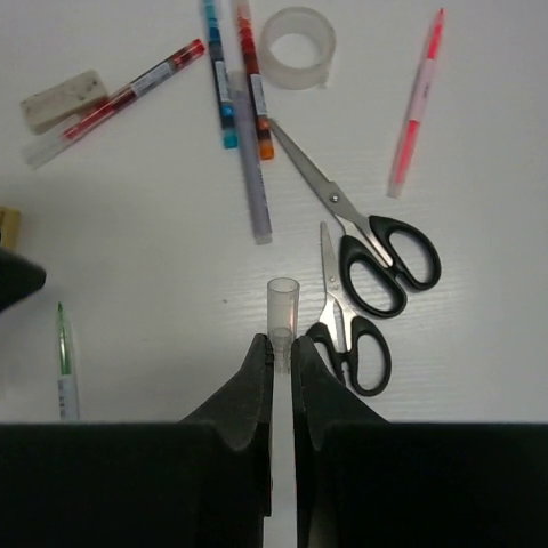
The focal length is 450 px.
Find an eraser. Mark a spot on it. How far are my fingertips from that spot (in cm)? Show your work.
Where the fingertips would meet: pixel (282, 347), depth ~ 14.9 cm
Eraser: pixel (48, 107), depth ~ 29.2 cm
Ahead = object depth - fingertip depth = 29.2 - 14.9 = 14.3 cm
Right of the fingertips ~ -15.6 cm
Down from the fingertips ~ -13.4 cm
Straight-line distance = sqrt(ahead**2 + right**2 + down**2) = sqrt(14.3**2 + (-15.6)**2 + (-13.4)**2) = 25.0 cm
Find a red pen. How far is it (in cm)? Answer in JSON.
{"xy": [405, 145], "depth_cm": 30.5}
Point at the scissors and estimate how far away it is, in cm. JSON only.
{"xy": [365, 242], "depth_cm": 29.7}
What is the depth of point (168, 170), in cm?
30.0
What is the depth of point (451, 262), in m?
0.300
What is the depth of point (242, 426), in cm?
7.6
